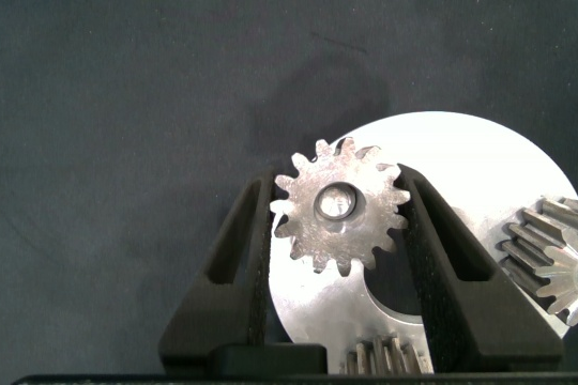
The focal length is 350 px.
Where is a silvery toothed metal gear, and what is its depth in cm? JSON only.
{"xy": [337, 208], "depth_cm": 11.2}
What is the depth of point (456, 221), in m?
0.092
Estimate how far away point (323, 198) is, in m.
0.112
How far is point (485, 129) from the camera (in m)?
0.133
